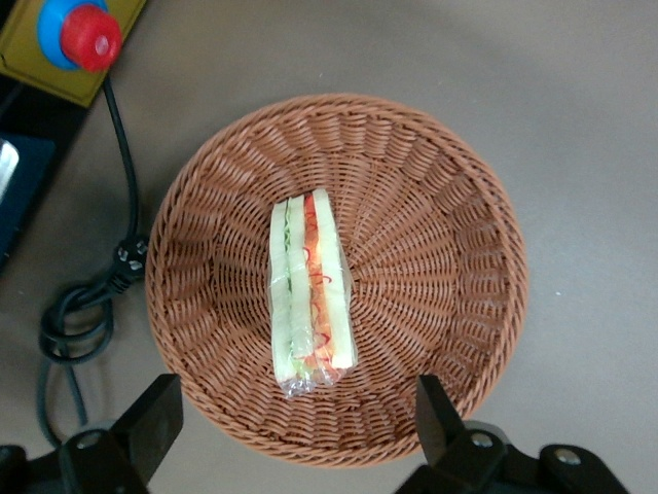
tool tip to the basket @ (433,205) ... 221 millimeters
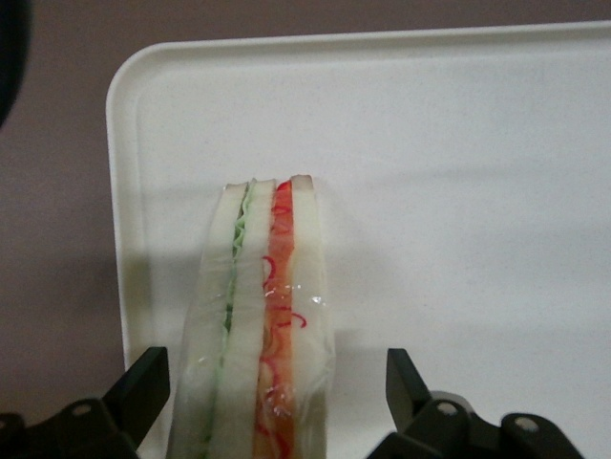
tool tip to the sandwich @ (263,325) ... 33 millimeters
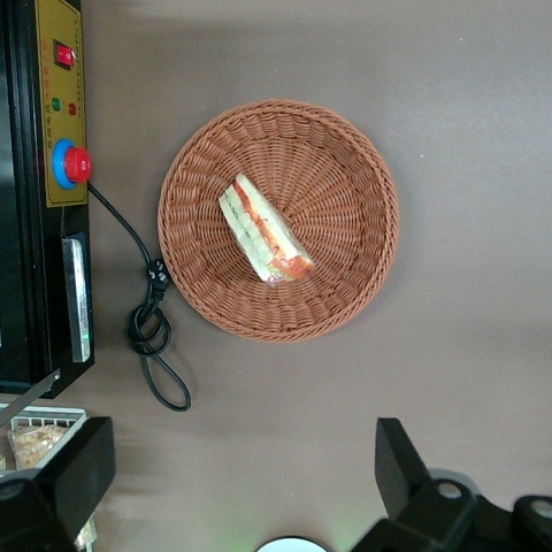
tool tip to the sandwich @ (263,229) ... 350 millimeters
